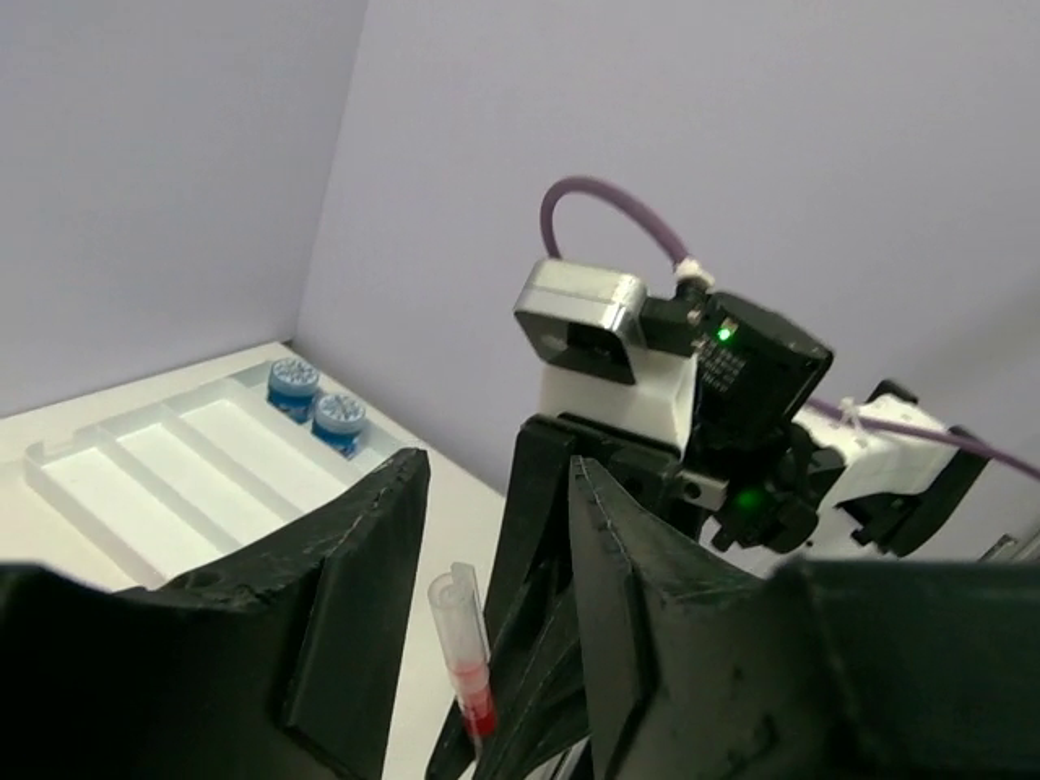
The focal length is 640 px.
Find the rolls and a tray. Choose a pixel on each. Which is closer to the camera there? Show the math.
Rolls: at (338, 420), depth ≈ 81.4 cm
Tray: at (130, 488), depth ≈ 69.0 cm
Compare the depths: 69.0 < 81.4
Closer to the camera: tray
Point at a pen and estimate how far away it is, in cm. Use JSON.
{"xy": [460, 650], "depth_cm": 16.6}
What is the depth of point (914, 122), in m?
0.611
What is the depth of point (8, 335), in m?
0.671
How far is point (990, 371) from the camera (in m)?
0.643
